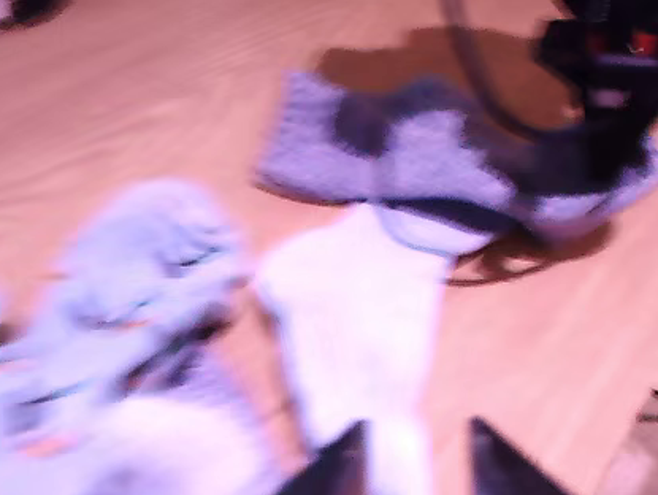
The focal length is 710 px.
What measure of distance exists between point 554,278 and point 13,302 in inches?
8.71

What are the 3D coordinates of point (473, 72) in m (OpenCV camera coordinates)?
(0.084, -0.102, 0.418)

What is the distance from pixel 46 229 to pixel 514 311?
19.9cm

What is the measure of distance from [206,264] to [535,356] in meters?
0.138

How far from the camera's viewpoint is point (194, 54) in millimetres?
410

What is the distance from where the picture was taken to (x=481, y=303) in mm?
298

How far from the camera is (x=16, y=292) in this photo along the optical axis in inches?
11.42

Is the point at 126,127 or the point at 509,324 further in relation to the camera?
the point at 126,127

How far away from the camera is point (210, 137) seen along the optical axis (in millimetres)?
362

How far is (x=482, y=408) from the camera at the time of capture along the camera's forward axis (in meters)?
0.263

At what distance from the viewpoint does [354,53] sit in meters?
0.422

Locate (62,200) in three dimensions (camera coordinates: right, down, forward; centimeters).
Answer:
(-11.5, -2.0, 32.6)

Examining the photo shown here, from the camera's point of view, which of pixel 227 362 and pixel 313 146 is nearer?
pixel 227 362

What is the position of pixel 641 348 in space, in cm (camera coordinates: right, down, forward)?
(12.9, 4.2, 28.6)

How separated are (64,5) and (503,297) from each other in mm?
304

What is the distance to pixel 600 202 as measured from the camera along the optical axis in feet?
0.958

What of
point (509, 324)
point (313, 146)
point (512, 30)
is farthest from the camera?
point (512, 30)

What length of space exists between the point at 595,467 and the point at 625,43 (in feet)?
0.497

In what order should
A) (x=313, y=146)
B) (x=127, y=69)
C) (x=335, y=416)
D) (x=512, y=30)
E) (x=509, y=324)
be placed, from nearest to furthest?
(x=335, y=416)
(x=509, y=324)
(x=313, y=146)
(x=127, y=69)
(x=512, y=30)

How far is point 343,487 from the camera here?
10.4 centimetres

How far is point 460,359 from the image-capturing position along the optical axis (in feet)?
0.913

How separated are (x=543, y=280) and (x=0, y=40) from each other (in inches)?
12.18

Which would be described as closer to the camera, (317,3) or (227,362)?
(227,362)
